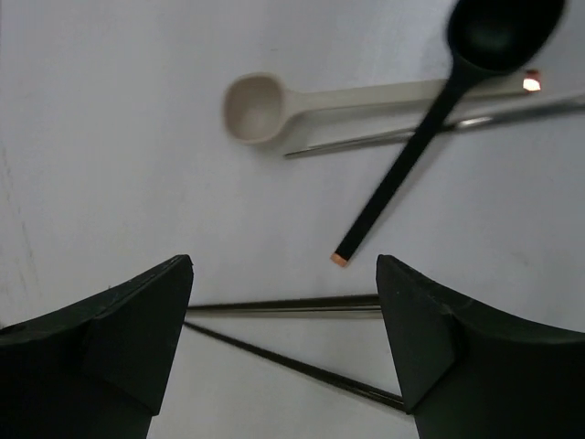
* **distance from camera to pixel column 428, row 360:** 9.2 cm.
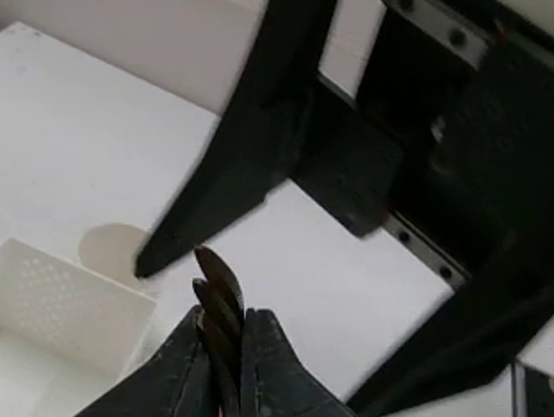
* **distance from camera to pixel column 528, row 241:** 19.1 cm.
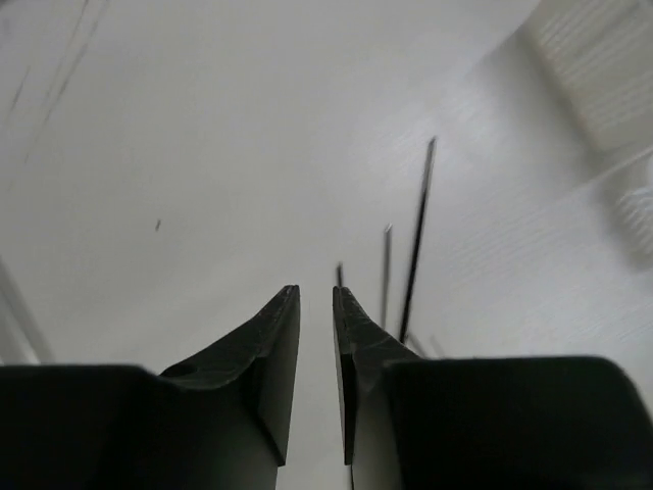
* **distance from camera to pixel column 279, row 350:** 10.0 cm.
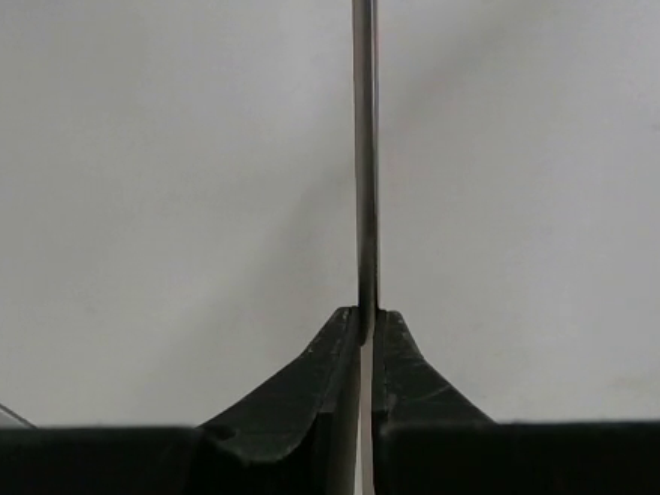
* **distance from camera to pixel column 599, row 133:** 18.3 cm.
